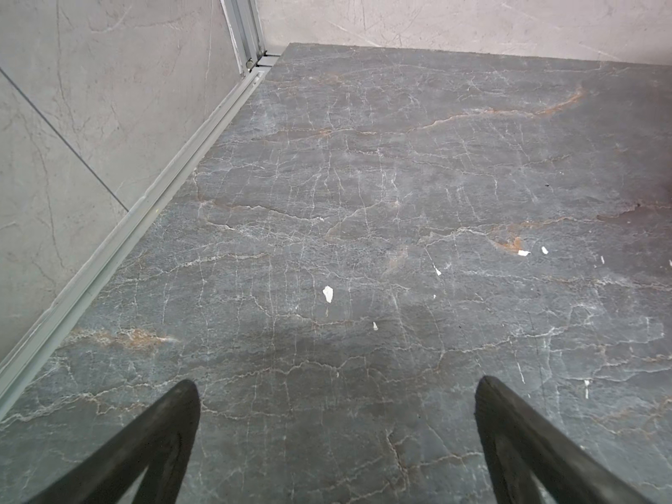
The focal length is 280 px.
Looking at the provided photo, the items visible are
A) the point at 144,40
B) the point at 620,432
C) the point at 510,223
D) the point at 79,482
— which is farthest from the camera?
the point at 144,40

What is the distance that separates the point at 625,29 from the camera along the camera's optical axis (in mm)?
307

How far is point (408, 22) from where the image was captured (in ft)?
1.15

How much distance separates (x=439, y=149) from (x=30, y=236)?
333 mm

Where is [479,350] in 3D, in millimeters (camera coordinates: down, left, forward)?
(49, -77, 153)

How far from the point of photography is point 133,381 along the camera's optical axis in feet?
0.52

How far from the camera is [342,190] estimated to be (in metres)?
0.22

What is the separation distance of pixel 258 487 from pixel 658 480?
0.556ft

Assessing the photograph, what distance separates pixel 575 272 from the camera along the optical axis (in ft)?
0.57

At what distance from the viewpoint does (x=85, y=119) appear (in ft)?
0.78

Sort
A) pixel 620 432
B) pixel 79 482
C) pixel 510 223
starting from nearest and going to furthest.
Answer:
pixel 79 482 < pixel 620 432 < pixel 510 223

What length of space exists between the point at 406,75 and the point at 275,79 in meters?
0.16

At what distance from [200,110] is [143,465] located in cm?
38.8

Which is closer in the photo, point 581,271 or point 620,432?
point 620,432

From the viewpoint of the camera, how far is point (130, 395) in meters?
0.15

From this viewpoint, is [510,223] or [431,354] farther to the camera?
[510,223]

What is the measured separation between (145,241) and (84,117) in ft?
0.41

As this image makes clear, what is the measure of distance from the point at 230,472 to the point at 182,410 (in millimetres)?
70

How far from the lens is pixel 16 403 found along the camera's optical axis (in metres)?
0.15

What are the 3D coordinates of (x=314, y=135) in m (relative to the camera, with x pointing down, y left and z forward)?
(-0.105, 0.020, 0.267)

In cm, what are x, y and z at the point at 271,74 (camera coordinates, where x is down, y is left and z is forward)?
(-20.7, 8.1, 34.5)

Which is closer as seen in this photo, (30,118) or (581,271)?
(581,271)

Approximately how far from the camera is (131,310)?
0.594 feet
